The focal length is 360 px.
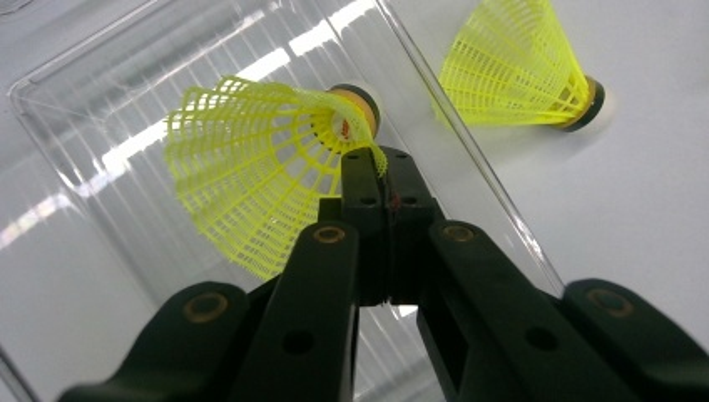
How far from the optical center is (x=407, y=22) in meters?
0.180

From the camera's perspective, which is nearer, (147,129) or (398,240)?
(398,240)

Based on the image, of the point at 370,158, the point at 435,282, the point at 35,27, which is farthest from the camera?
the point at 35,27

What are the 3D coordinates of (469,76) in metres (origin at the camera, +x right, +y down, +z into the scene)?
(0.059, -0.063, 0.182)

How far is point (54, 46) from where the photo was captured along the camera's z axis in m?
0.173

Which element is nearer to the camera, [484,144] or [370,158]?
[370,158]

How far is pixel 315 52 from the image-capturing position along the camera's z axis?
17.9cm

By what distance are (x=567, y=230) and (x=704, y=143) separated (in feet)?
0.287

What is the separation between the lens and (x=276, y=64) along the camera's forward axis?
0.178m

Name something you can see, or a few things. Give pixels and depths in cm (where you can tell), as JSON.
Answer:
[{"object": "box", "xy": [92, 108], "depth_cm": 17.5}, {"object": "yellow shuttlecock", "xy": [251, 168]}]

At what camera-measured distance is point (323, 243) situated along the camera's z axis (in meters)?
0.075

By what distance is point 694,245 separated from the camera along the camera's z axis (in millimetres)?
192

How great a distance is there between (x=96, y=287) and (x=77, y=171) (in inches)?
2.26

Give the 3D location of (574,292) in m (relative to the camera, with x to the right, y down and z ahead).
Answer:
(0.038, 0.016, 0.062)

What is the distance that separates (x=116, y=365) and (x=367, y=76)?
0.628ft

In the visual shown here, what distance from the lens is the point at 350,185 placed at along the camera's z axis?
96 mm

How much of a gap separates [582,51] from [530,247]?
10.5 centimetres

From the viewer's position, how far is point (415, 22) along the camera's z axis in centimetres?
18.0
